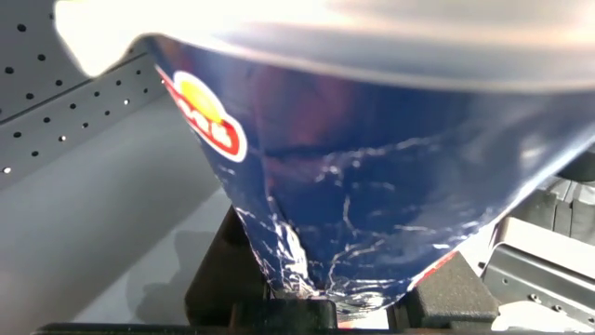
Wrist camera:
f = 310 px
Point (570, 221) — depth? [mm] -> In this image, the depth of point (570, 221) is roughly 448 millimetres.
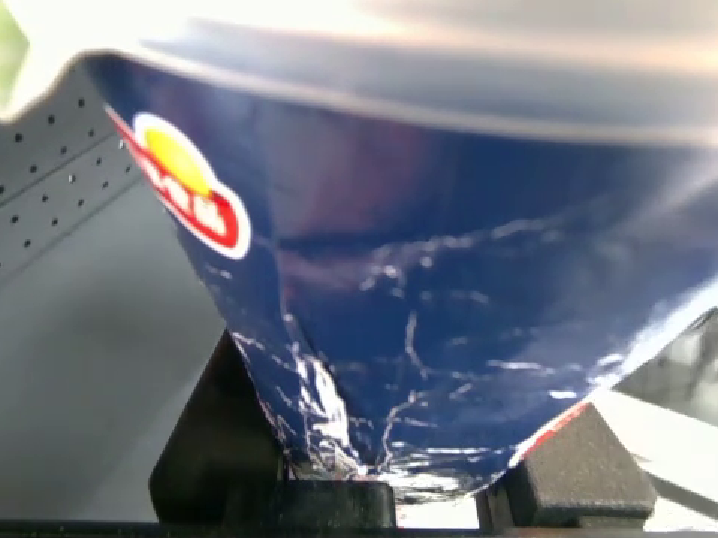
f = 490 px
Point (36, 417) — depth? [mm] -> In this image, the depth of point (36, 417) is roughly 274 millimetres.
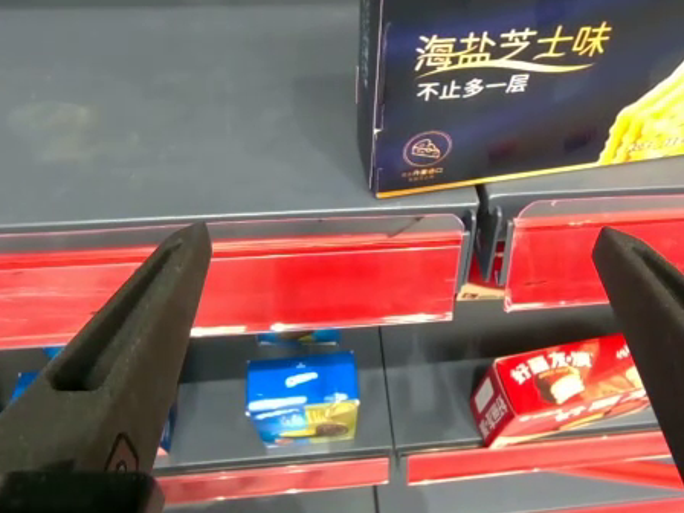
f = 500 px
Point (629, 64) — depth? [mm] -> In this image, the depth of point (629, 64) is roughly 155 millimetres.
